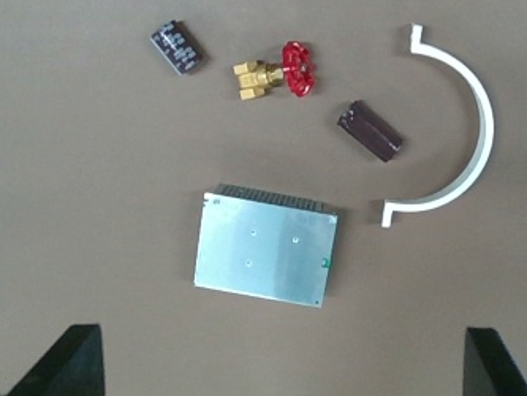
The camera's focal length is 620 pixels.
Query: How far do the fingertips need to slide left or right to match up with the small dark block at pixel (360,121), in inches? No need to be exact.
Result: It's 2 in right.
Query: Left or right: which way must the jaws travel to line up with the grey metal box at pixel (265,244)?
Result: Left for the grey metal box at pixel (265,244).
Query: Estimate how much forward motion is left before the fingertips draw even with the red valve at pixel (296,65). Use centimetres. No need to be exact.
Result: 40 cm along the approach axis.
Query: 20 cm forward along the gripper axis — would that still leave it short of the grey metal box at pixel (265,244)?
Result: yes
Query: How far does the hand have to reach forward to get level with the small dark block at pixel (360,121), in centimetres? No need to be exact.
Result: The small dark block at pixel (360,121): 42 cm.
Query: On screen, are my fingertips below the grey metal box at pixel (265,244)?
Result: Yes.
